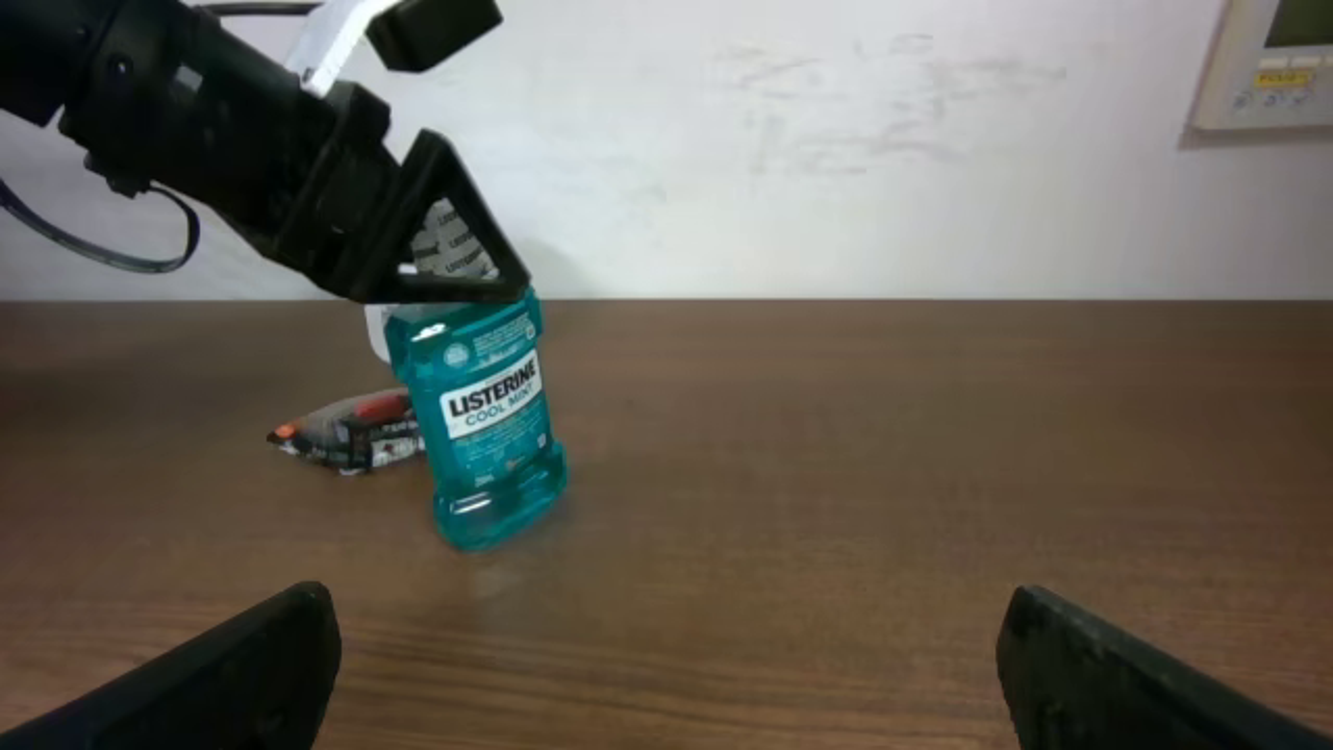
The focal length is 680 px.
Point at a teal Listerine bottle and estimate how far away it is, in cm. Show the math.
Pixel: (461, 342)
Endpoints: (421, 431), (546, 409)
Apparent span = √((546 - 421)² + (431 - 409)²) = 127 px
Real span ≈ 6.4 cm
Depth = focal length × real span / apparent span = 680 × 6.4 / 127 = 34.3 cm
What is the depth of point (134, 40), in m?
0.199
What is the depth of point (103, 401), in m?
0.526
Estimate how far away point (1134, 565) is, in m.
0.319
